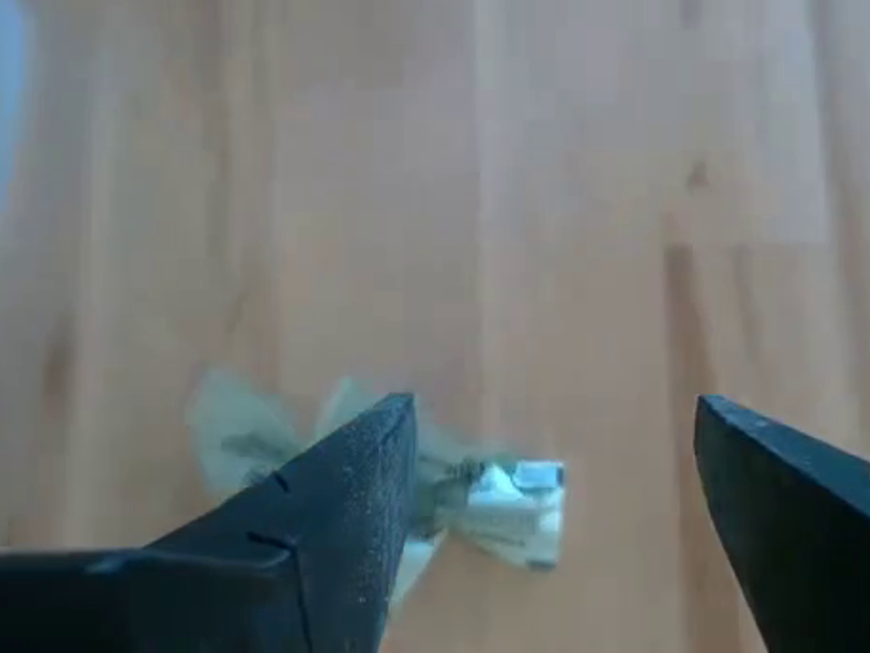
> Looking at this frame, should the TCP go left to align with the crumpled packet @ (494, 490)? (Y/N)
Y
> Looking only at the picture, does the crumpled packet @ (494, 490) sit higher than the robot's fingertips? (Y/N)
N.
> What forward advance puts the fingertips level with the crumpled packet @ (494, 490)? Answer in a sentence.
The approach-axis offset between the TCP and the crumpled packet @ (494, 490) is 0.01 meters.
